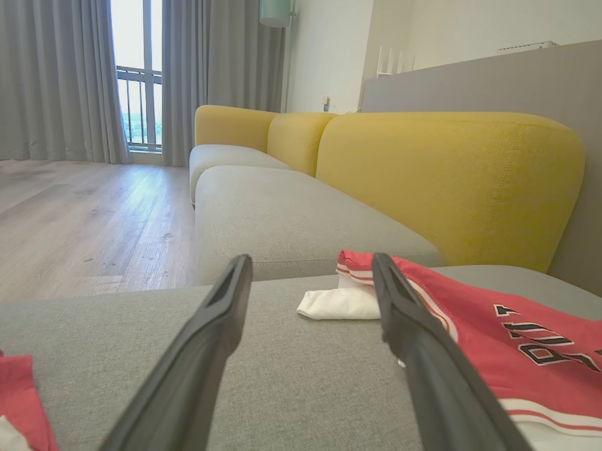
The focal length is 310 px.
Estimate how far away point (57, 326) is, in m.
0.290
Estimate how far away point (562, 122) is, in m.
0.819
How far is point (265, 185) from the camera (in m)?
1.089
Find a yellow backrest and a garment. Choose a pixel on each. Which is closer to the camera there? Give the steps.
Yellow backrest: pixel (469, 174), depth ≈ 73.9 cm
Garment: pixel (589, 378), depth ≈ 27.6 cm
Depths: 27.6 < 73.9
Closer to the camera: garment
